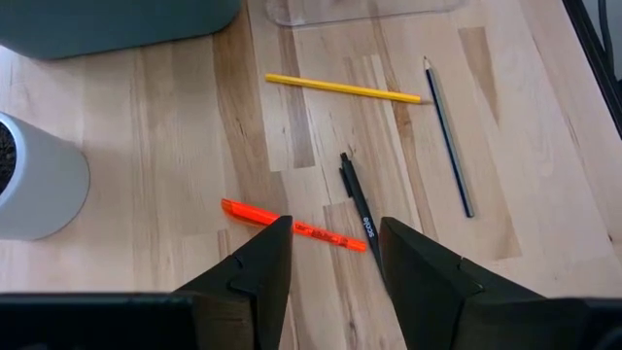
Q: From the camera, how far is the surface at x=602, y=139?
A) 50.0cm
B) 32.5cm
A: B
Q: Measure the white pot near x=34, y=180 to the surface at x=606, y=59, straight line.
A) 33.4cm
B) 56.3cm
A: B
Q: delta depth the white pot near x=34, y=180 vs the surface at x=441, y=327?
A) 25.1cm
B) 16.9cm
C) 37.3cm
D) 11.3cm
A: B
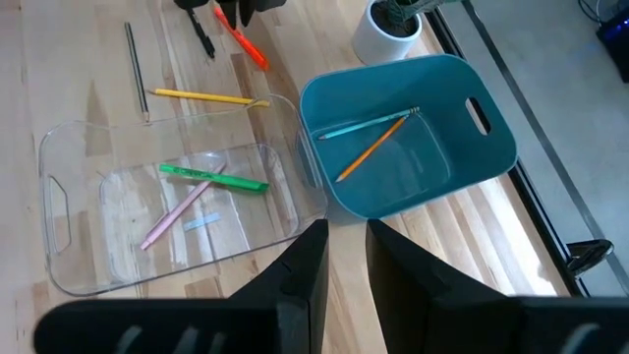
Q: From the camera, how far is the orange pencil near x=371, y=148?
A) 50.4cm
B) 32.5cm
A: A
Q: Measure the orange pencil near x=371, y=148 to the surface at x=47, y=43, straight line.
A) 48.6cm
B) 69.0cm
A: A
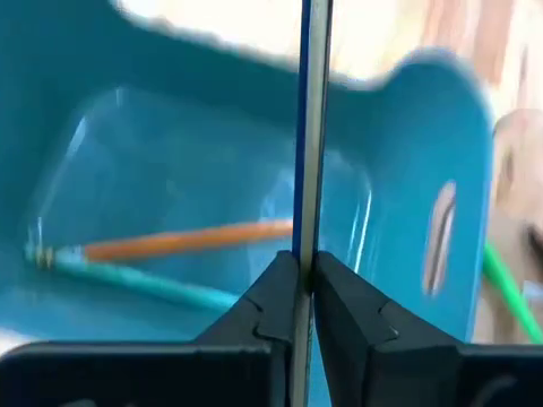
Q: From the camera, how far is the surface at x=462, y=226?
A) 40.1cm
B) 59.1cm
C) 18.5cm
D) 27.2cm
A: C
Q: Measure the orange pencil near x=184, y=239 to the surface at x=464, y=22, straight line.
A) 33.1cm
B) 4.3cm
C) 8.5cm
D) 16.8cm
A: A
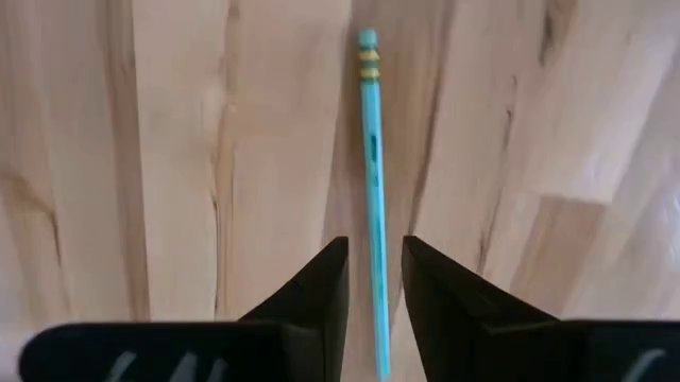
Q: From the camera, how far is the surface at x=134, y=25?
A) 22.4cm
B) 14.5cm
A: B
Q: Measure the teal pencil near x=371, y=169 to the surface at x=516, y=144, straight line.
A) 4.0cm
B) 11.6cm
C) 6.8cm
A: C
